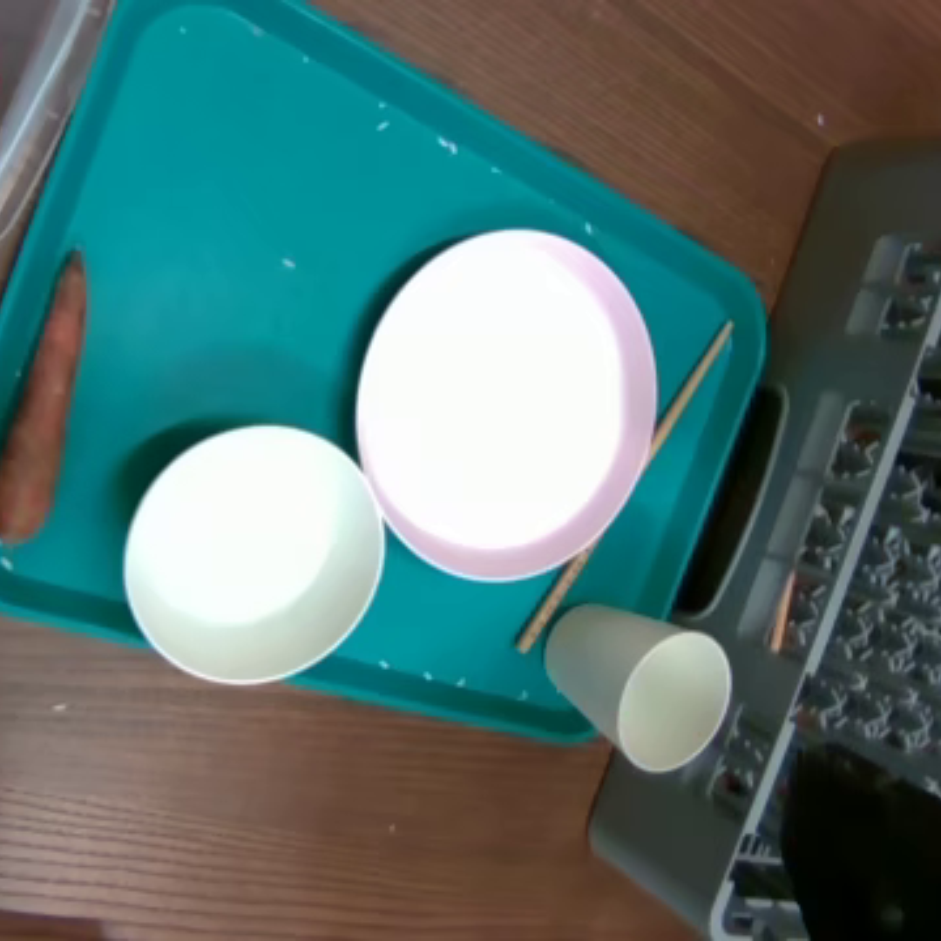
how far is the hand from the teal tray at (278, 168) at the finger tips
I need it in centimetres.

~35.5 centimetres

